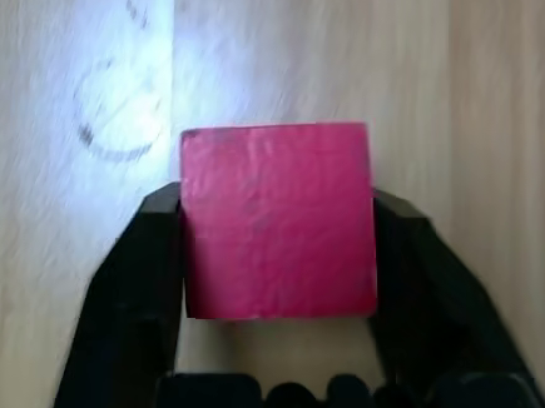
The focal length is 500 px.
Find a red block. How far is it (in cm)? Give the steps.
Pixel: (277, 219)
Opposite edges: (277, 125), (281, 317)
Size in the image = sqrt((281 - 277)**2 + (317 - 125)**2) = 192 px
Real size ~ 4.1 cm
Depth = focal length * real size / size in the image = 500 * 4.1 / 192 = 10.7 cm
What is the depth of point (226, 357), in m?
0.140
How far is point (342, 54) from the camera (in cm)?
14.7
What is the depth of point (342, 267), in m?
0.104
